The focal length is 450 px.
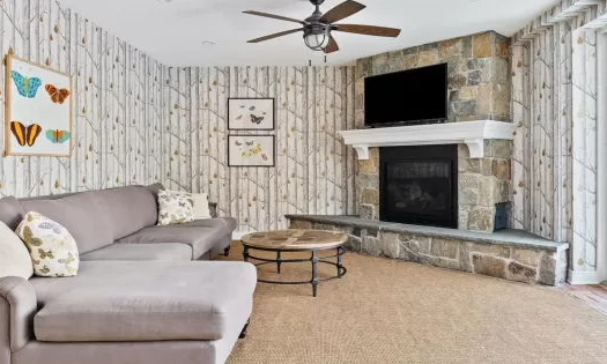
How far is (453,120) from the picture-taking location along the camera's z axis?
4692 millimetres

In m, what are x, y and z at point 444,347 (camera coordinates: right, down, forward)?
(0.80, 0.93, 2.56)

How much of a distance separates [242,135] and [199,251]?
2.55 metres

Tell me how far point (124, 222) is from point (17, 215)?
121 cm

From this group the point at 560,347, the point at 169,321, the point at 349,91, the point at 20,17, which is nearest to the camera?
the point at 169,321

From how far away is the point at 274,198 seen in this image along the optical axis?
20.1ft

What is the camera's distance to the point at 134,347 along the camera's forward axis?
2.01 metres

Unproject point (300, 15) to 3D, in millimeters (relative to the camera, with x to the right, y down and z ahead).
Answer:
(-28, -1460, 3911)

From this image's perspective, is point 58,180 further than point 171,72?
No

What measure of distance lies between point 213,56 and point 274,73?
0.91m

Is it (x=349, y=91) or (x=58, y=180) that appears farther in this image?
(x=349, y=91)

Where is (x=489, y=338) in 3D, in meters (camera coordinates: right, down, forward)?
(1.11, 0.93, 2.69)

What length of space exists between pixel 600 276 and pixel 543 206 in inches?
29.3

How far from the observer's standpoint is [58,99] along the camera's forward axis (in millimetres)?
3699

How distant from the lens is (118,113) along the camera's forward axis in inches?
189

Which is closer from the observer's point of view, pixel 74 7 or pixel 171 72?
pixel 74 7

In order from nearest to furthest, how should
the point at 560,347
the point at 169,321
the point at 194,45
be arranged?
the point at 169,321 → the point at 560,347 → the point at 194,45

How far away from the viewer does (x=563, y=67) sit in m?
3.83

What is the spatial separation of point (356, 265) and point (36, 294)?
9.97 feet

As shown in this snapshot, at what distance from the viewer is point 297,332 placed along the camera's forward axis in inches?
111

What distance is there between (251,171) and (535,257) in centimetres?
362

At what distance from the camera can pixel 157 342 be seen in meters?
2.01

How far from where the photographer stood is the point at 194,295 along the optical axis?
6.81ft
